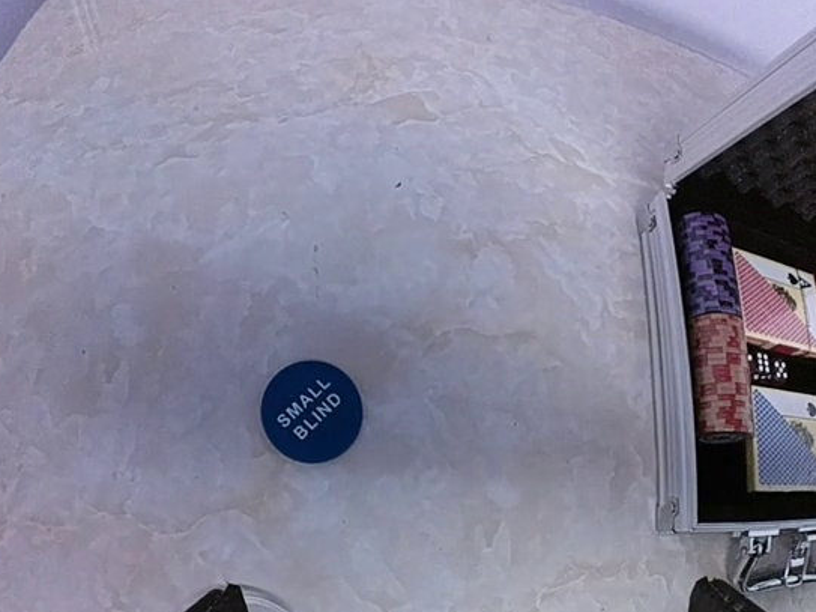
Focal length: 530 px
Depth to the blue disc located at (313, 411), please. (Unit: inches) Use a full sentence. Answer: Looking through the camera, the blue disc located at (313, 411) is about 9.5 inches away.
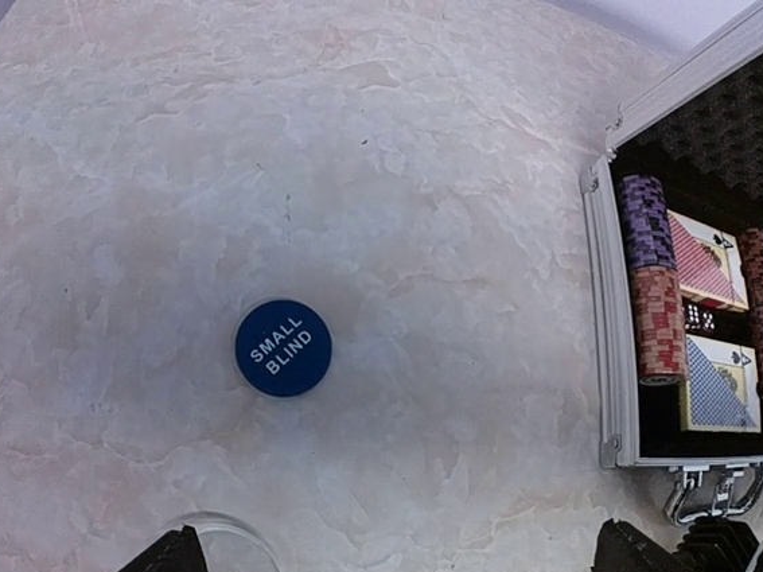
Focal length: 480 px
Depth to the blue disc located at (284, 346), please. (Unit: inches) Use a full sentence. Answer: Looking through the camera, the blue disc located at (284, 346) is about 9.1 inches away.
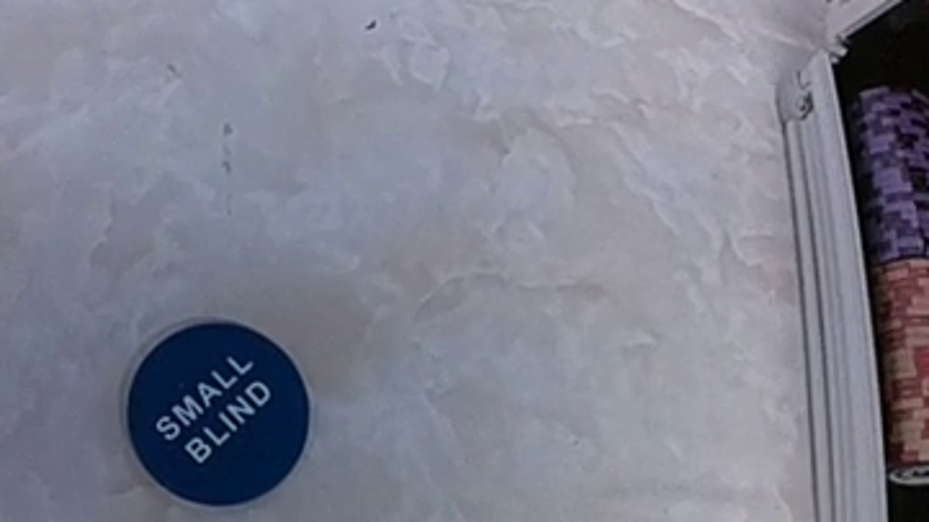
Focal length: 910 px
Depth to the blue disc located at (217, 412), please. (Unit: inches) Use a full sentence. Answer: Looking through the camera, the blue disc located at (217, 412) is about 9.2 inches away.
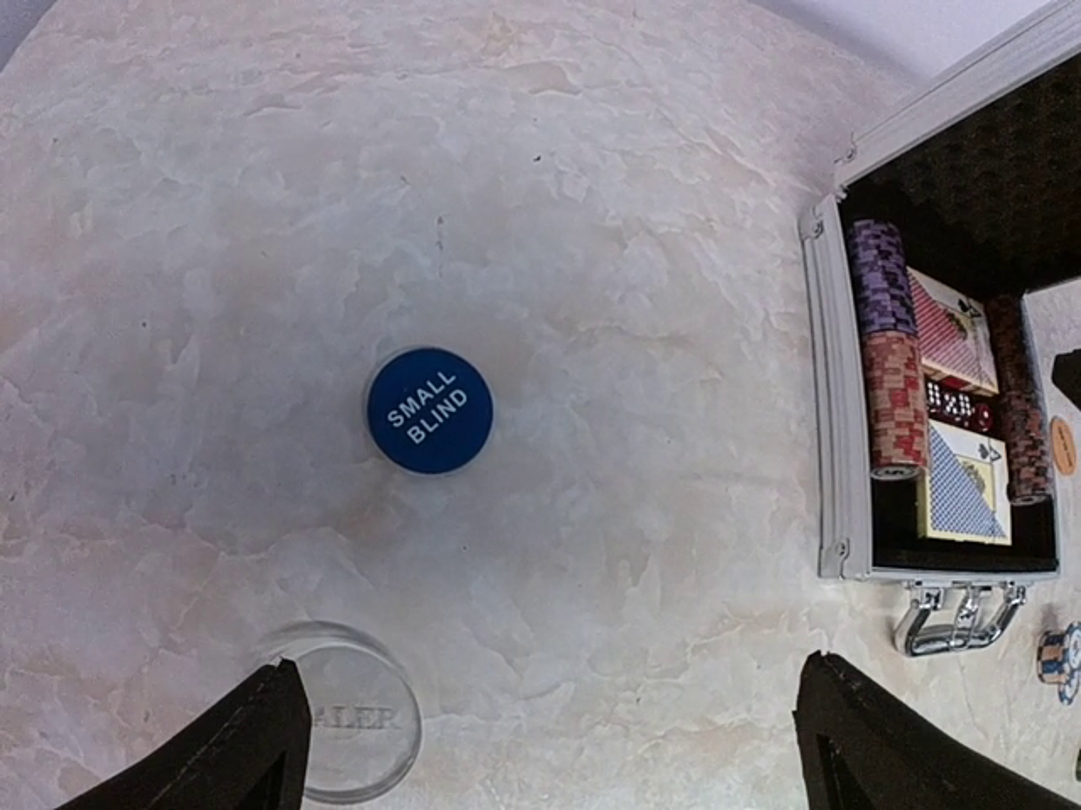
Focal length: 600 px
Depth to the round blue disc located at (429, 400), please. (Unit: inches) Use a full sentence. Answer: Looking through the camera, the round blue disc located at (429, 400) is about 8.9 inches away.
